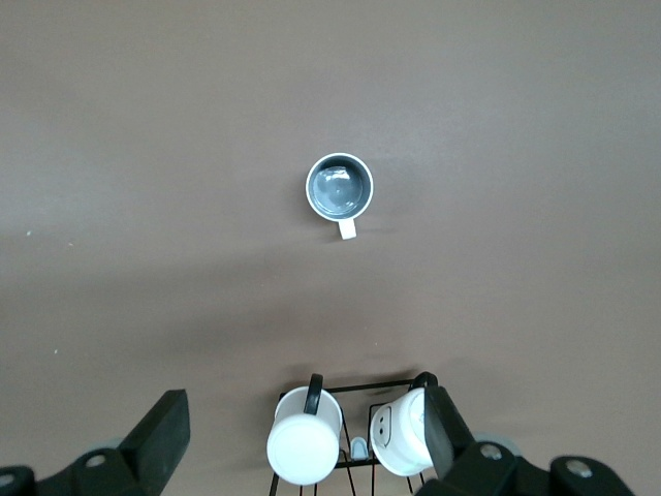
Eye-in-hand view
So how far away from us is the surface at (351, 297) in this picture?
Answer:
60.5 cm
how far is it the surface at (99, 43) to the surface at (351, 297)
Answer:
51.0 cm
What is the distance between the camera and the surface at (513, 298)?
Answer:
60.3 cm
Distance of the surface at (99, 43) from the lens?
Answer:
55.7 cm
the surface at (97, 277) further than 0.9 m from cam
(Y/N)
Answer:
N
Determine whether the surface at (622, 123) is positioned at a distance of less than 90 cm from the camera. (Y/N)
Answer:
Y
